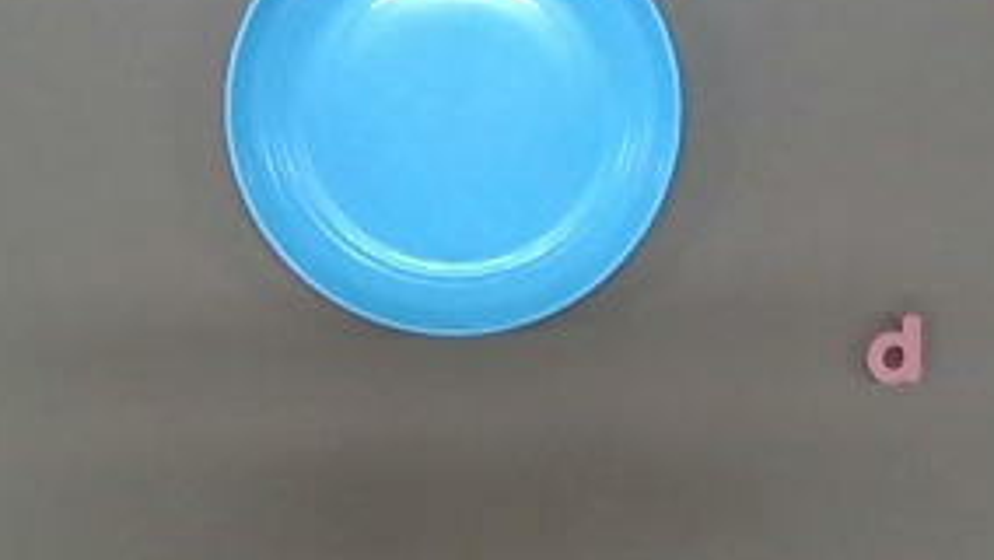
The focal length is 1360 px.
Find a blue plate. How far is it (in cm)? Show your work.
Position in the image: (456, 106)
Edges: (225, 110), (684, 110)
Size in the image = 684 - 225 = 459 px
Real size ≈ 20.0 cm
Distance from the camera = focal length × real size / size in the image = 1360 × 20.0 / 459 = 59.3 cm
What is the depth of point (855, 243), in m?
0.622
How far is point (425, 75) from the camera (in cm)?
60.6
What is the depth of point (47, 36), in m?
0.608
